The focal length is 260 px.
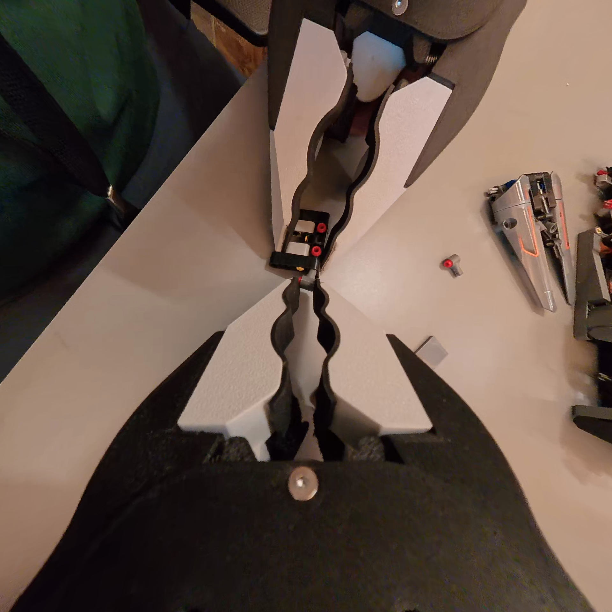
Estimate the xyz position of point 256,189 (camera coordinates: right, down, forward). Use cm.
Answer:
(-3.3, -7.7, 17.0)

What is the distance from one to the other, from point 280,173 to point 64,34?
0.382 ft

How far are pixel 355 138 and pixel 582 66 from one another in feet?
1.085

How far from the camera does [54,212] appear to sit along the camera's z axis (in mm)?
145

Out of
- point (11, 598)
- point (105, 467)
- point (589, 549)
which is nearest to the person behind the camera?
point (105, 467)

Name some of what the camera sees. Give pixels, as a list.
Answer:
- red pin (300, 279)

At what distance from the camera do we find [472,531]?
0.044m

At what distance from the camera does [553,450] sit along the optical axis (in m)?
0.178

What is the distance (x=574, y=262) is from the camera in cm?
22.2

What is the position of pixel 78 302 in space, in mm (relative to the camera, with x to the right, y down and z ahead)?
(-118, -2, 133)

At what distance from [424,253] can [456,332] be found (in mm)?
61

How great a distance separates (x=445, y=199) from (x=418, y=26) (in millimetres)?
129

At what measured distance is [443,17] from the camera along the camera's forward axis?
9.7 centimetres

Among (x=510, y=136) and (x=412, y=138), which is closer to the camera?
(x=412, y=138)

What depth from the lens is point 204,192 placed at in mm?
162

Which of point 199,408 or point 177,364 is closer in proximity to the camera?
point 199,408

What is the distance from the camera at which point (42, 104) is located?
0.118m

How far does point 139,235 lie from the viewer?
0.483 ft
